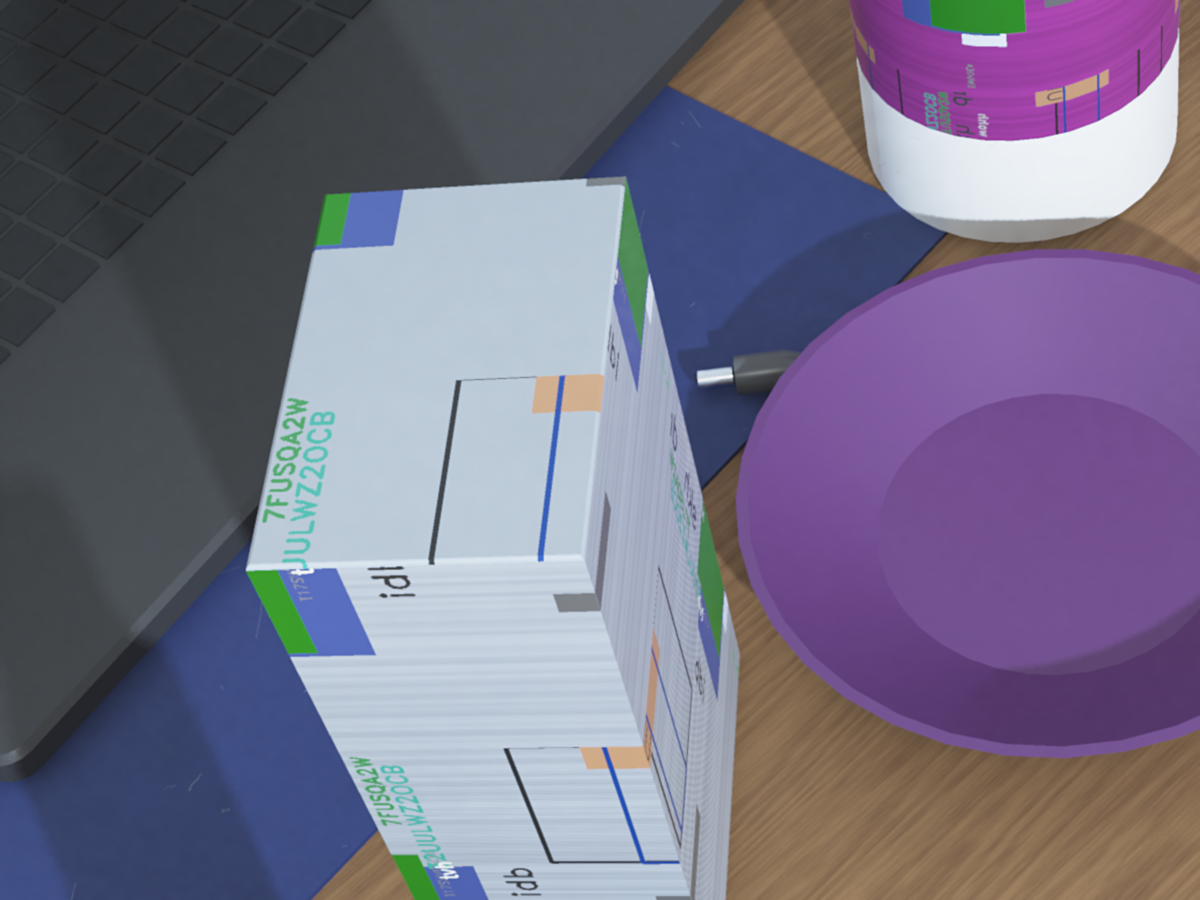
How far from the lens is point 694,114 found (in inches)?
28.12

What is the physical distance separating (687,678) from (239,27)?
33.4cm

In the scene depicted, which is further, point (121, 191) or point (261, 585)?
point (121, 191)

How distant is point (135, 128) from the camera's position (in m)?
0.735

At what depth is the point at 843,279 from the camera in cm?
66.4

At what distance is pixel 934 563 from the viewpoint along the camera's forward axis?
59.9cm

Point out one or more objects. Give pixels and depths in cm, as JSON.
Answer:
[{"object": "box", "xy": [503, 547], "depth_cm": 41.0}]

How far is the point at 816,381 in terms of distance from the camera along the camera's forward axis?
24.42 inches

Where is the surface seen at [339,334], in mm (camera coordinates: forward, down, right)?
(447, -22, -49)

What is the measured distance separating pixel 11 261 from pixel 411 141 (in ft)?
0.407

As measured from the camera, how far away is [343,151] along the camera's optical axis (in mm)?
714

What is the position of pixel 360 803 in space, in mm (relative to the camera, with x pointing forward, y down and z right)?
(588, 87, -59)

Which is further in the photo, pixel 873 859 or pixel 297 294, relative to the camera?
pixel 297 294

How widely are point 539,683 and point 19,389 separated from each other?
0.949 feet

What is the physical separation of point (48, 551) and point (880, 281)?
23.9cm

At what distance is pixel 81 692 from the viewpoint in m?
0.611

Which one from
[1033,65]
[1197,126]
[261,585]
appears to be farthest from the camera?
[1197,126]

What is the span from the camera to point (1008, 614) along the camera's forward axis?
1.922 feet
